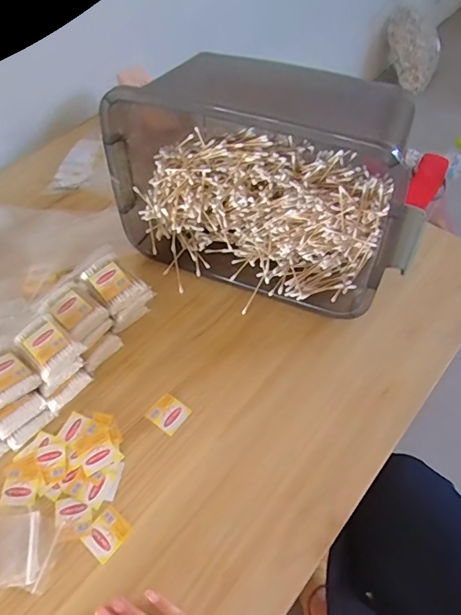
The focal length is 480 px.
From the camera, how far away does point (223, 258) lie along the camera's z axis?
0.703 m

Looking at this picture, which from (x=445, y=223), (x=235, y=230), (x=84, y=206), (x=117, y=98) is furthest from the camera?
(x=445, y=223)

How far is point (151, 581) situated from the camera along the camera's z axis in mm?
474

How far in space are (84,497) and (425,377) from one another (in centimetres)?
41.9

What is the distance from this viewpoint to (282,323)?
0.643 m

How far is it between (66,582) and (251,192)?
20.30 inches

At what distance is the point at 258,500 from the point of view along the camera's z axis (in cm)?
52.9

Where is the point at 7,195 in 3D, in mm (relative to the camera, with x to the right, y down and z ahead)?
(-378, -190, 813)

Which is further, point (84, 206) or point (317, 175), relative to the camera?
point (84, 206)

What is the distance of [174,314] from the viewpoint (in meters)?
0.671

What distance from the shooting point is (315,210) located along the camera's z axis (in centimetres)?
65.6

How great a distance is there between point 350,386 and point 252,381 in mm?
123

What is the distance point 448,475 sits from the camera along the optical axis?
1.222 metres

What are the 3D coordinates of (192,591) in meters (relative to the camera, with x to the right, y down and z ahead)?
(-0.037, 0.276, 0.466)

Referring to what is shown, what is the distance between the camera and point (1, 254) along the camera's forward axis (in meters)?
0.692

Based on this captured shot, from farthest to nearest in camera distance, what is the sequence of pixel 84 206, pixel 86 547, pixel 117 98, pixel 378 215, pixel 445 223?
pixel 445 223 > pixel 84 206 > pixel 378 215 > pixel 117 98 > pixel 86 547

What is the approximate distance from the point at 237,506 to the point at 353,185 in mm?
439

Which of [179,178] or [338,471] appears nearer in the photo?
[338,471]

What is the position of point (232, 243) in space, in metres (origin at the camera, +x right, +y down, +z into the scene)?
(0.004, -0.096, 0.721)

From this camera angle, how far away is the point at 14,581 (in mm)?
475

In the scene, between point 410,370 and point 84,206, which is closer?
point 410,370

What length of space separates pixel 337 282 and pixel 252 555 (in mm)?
355

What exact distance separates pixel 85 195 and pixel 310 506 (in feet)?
1.951
